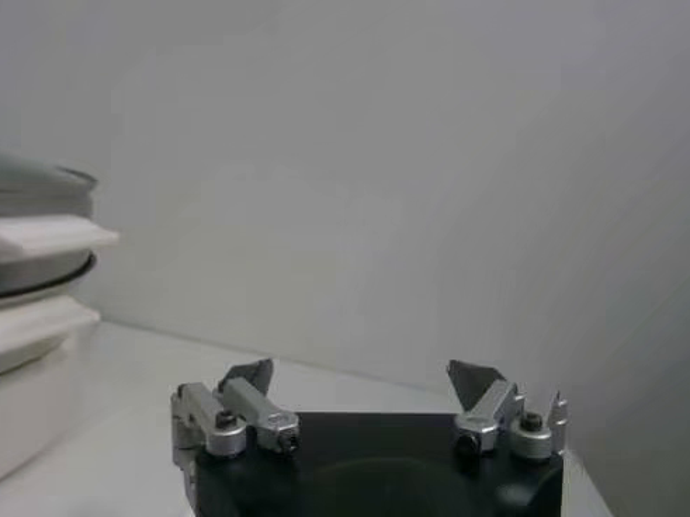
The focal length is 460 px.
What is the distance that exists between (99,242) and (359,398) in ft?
1.149

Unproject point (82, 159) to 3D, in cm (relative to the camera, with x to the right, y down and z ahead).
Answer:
(-36.0, -13.5, 62.3)

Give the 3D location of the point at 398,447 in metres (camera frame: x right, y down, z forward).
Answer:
(0.017, 0.061, 0.148)

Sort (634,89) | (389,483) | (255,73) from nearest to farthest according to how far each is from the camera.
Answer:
(389,483)
(634,89)
(255,73)

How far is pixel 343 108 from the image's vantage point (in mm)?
556

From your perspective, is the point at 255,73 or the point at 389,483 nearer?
the point at 389,483

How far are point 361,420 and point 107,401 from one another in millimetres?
397

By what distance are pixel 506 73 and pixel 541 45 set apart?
4.6 centimetres

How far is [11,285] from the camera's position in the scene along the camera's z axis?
0.971ft

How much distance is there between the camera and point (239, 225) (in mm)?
602

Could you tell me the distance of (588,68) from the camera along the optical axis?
1.657 feet

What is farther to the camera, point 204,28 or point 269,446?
point 204,28

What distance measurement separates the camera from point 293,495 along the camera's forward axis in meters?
0.123

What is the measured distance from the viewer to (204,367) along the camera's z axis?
1.860 feet

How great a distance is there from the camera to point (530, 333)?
0.564m

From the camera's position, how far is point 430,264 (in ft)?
1.868

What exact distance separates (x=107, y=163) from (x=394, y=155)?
1.267 ft

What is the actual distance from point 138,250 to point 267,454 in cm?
56.0

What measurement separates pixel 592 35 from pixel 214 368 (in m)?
0.577

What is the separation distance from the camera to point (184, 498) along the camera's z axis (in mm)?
351

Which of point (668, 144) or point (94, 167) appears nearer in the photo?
point (668, 144)

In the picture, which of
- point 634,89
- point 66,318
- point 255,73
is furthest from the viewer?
point 255,73

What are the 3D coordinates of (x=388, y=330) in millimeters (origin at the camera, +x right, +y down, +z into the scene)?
(56, 93, 592)
